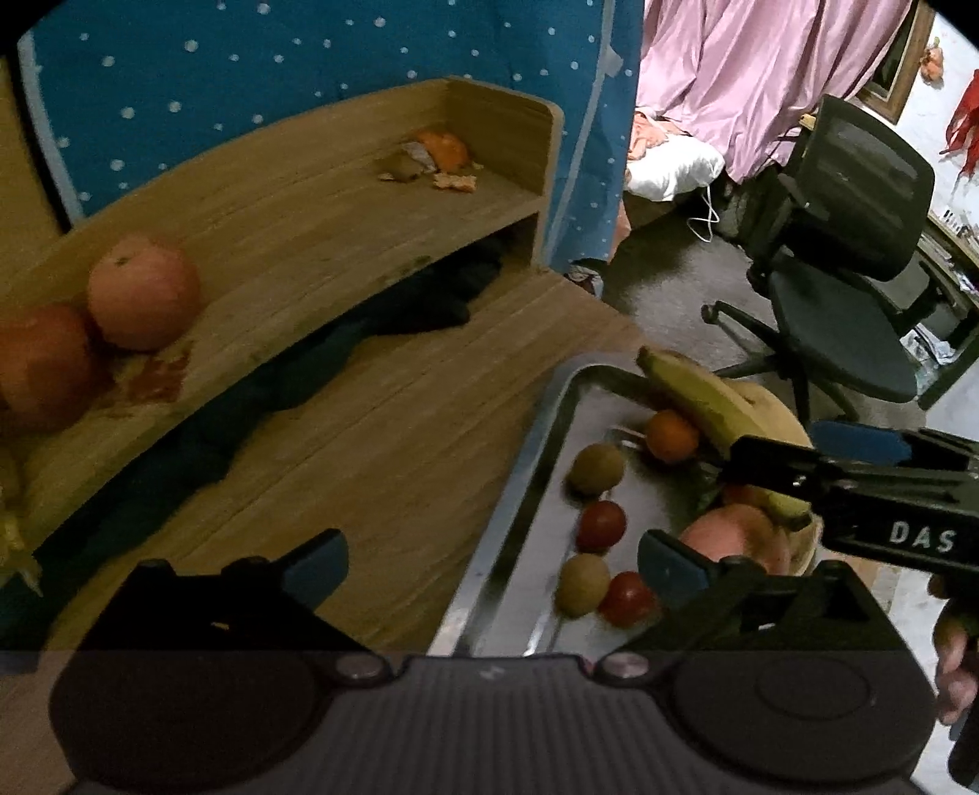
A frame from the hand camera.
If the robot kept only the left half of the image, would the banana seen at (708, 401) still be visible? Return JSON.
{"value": "no"}
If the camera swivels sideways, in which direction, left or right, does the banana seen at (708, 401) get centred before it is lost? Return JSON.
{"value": "right"}
